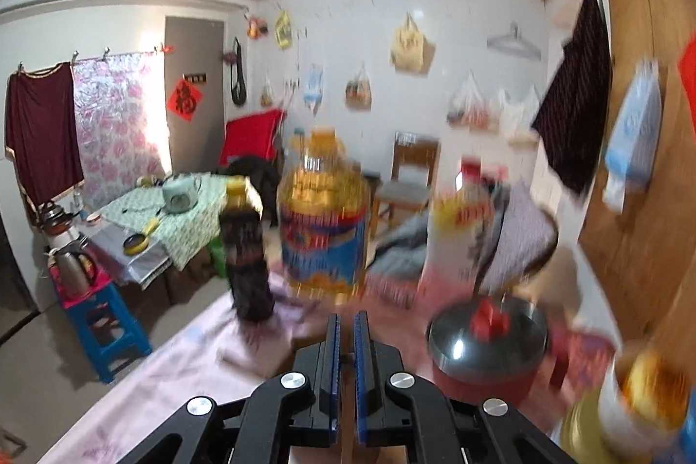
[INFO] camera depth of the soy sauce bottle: 18.9 inches
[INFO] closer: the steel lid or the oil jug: the steel lid
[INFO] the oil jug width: 6.3 inches
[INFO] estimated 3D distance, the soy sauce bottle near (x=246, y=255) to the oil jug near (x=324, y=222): 5.6 inches
